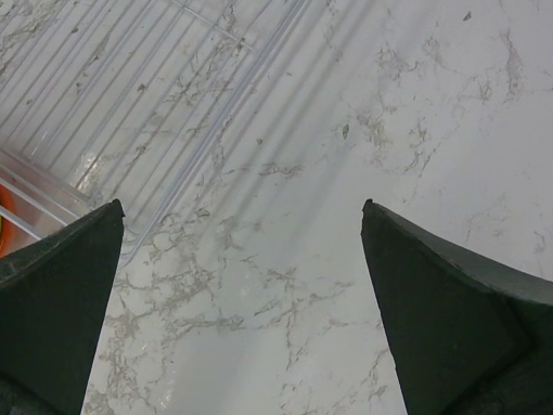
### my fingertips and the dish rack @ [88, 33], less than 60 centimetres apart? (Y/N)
Y.

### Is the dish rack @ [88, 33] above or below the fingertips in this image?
Above.

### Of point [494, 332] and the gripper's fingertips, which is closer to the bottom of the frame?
Point [494, 332].

